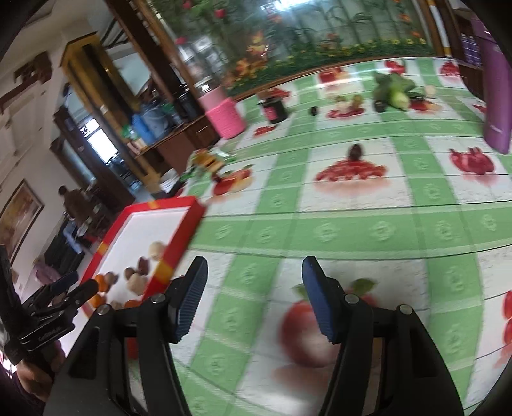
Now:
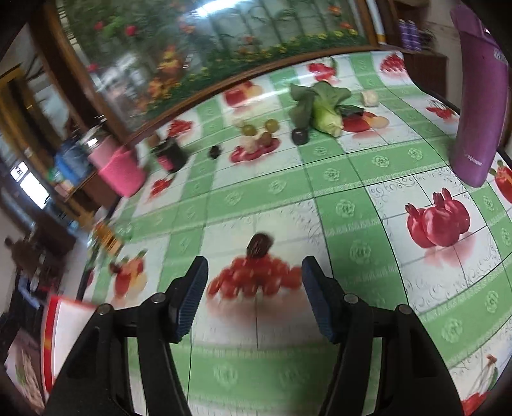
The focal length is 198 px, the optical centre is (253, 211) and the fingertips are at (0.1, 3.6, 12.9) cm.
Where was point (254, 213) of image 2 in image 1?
[350, 141]
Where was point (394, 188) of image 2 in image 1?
[442, 140]
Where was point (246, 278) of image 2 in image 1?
[346, 170]
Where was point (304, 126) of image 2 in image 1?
[383, 99]
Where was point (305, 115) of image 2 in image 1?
[383, 94]
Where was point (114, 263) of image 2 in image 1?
[216, 175]
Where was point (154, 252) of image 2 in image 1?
[261, 164]
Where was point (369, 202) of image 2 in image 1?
[425, 143]
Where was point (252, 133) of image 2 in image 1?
[345, 101]
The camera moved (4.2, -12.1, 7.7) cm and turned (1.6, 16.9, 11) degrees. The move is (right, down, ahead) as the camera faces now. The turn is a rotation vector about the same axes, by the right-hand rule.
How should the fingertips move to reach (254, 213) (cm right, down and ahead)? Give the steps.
Match in image 1: (350, 141)
Lens distortion: too large to triangulate
Depth by eye ≈ 22.1 cm
Right of the camera = (x - centre x) × depth / focal length = (254 - 253) × 22.1 / 198 = 0.1 cm
Down from the camera = (y - centre y) × depth / focal length = (213 - 211) × 22.1 / 198 = 0.2 cm
From the fingertips = (right, down, depth) - fingertips = (0.1, 0.2, 22.1) - (0.1, 3.6, 12.9) = (0.0, -3.4, 9.2) cm
Between the fingers? no
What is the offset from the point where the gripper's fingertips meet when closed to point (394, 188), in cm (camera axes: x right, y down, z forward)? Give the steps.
Match in image 1: (442, 140)
Lens distortion: too large to triangulate
Depth by eye ≈ 17.0 cm
Right of the camera ≈ 14.9 cm
Down from the camera ≈ -2.4 cm
From the fingertips = (right, down, depth) - fingertips = (14.9, -2.4, 17.0) - (0.1, 3.6, 12.9) = (14.8, -6.0, 4.1) cm
Between the fingers? no
